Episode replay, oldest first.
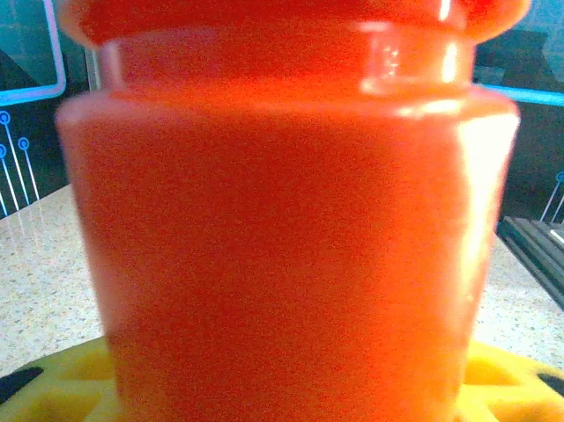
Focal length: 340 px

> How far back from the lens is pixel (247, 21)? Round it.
Roughly 4 cm.
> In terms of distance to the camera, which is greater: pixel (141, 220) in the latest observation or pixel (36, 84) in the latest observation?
Pixel (36, 84) in the latest observation.
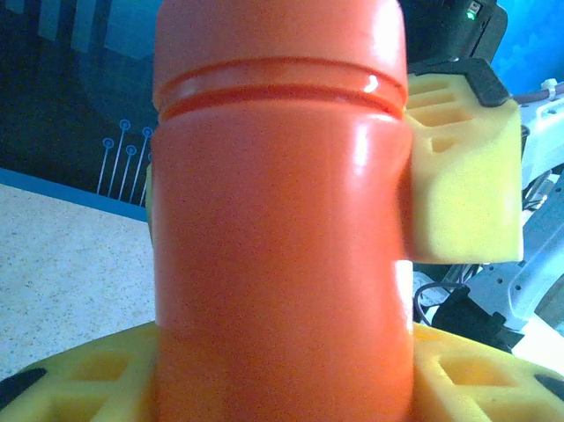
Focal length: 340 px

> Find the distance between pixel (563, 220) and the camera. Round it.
Roughly 36 cm.
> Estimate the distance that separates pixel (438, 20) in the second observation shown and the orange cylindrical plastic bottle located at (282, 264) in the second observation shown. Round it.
Roughly 18 cm.
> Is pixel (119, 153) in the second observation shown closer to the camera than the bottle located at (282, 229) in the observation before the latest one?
Nope.
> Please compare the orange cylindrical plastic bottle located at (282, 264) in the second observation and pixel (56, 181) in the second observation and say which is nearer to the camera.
The orange cylindrical plastic bottle located at (282, 264) in the second observation.
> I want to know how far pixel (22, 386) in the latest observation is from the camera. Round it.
Roughly 6 cm.
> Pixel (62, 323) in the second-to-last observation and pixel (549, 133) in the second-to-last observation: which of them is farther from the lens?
Pixel (549, 133) in the second-to-last observation.
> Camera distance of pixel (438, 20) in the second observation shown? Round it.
Roughly 17 cm.
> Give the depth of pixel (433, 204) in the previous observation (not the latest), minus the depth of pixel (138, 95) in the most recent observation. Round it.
-50 cm.
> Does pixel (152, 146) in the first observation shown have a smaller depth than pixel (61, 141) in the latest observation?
Yep.
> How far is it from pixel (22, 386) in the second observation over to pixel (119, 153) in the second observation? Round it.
Roughly 59 cm.
